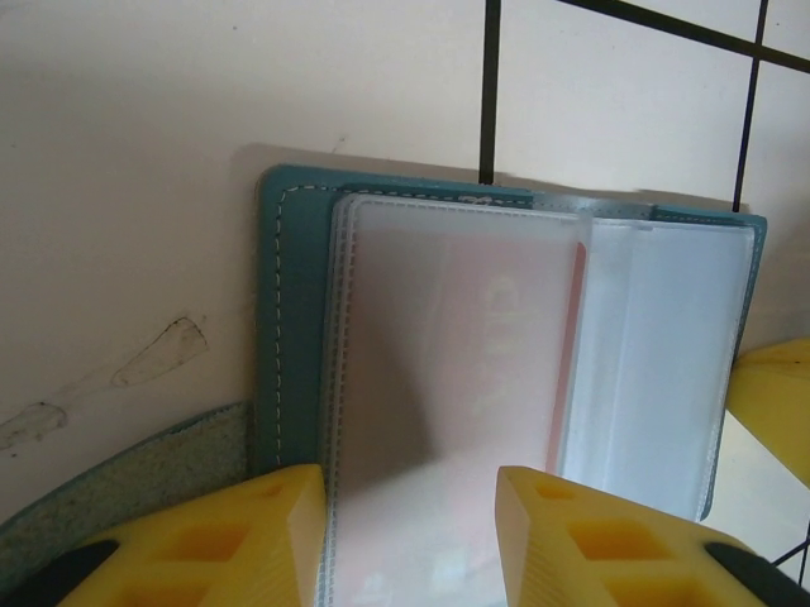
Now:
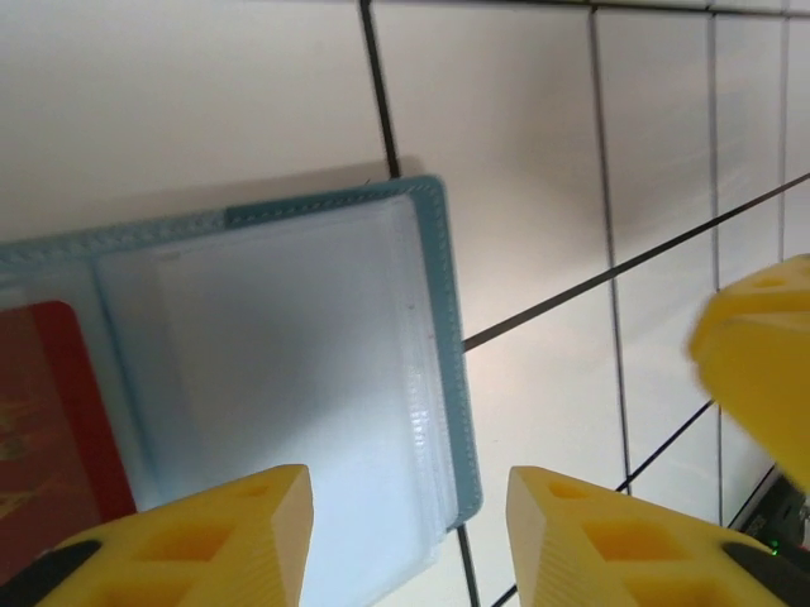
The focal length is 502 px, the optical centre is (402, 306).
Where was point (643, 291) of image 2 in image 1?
out of view
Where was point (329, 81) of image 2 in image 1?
[725, 124]
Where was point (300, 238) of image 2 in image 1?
[698, 242]
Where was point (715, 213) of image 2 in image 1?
out of view
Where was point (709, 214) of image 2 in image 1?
out of view
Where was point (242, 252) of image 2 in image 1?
[669, 242]
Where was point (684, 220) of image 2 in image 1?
out of view
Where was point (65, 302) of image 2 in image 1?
[584, 247]
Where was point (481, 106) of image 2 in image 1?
[802, 168]
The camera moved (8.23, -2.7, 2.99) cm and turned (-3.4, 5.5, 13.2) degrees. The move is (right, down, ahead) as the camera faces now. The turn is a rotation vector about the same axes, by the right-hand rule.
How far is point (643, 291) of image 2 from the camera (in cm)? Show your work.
Match in image 1: out of view, so can't triangulate
Estimated depth ≈ 22.1 cm
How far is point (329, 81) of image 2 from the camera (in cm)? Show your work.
Match in image 1: (725, 124)
Lens distortion: small
Corrected for the turn = (725, 124) rotated by (3.4, -5.5, -13.2) degrees = (618, 37)
Disparity in x = 618 − 329 = 289 px
Pixels from centre = 618 − 402 = 216 px
Depth = (focal length × move right − pixels from centre × move ahead) / disparity = (502 × 8.23 − 216 × 2.99) / 289 = (4131.46 − 645.84) / 289 = 3485.62 / 289 = 12.1 cm
